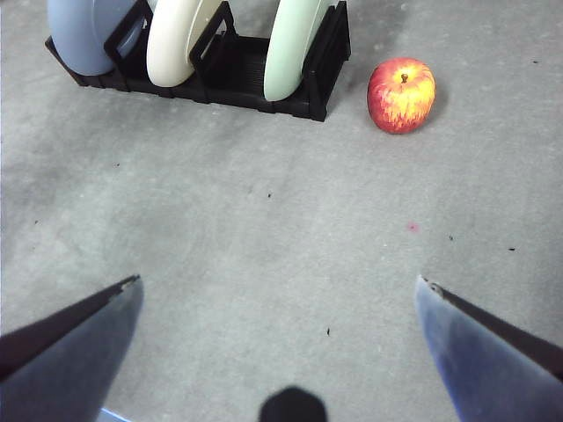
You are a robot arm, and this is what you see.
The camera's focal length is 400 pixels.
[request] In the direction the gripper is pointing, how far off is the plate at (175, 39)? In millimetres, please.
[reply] Something like 342 millimetres.
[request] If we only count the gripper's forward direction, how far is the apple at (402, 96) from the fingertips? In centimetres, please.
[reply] 29.9 centimetres forward.
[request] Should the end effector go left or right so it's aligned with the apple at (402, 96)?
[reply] The apple at (402, 96)? right.
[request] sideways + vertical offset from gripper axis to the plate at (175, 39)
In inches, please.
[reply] Go 4.7 inches left and 3.5 inches up.
